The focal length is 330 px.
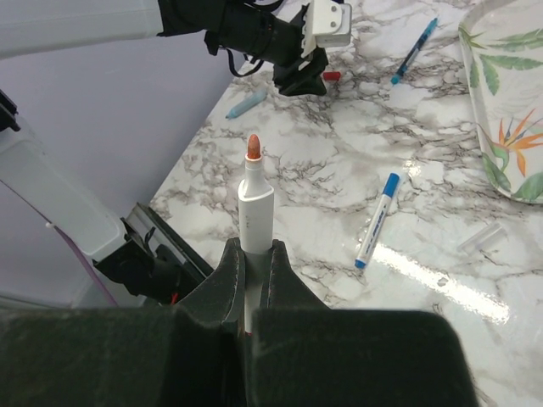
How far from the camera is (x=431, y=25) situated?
481mm

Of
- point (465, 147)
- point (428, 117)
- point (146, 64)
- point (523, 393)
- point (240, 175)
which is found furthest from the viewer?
point (146, 64)

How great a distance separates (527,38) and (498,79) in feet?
0.189

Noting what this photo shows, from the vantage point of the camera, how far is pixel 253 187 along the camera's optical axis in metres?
0.111

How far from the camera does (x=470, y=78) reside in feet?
1.329

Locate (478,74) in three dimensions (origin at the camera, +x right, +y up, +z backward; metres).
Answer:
(0.250, 0.161, -0.403)

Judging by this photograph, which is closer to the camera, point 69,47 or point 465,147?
point 69,47

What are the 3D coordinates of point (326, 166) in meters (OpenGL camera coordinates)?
(0.077, 0.057, -0.489)

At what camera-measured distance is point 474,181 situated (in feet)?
1.159

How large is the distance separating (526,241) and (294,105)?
412 millimetres

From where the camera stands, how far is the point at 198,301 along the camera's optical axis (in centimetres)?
8.2

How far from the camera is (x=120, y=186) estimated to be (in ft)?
2.447

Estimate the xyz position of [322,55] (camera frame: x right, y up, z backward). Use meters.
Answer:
(0.065, 0.198, -0.437)

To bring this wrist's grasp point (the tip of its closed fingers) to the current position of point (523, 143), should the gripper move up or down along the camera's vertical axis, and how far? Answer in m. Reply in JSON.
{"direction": "up", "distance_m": 0.083}

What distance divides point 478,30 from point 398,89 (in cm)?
11.8

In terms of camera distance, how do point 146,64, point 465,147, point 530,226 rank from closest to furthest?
1. point 530,226
2. point 465,147
3. point 146,64

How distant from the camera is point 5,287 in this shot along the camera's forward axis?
2.222 ft

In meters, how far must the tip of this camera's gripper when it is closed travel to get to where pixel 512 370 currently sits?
0.261

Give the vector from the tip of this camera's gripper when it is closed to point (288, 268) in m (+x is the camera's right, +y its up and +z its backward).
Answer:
(0.011, -0.001, 0.041)

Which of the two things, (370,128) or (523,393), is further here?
(370,128)

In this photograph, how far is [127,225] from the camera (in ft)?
1.623

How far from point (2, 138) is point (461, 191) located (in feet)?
1.593

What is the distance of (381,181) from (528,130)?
0.158 metres

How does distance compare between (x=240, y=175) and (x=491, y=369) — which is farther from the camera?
(x=240, y=175)

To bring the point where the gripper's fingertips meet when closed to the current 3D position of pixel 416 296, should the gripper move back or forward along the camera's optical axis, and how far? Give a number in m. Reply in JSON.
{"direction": "forward", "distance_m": 0.188}

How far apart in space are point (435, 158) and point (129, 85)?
1.973 ft

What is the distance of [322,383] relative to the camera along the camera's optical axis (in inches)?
1.20
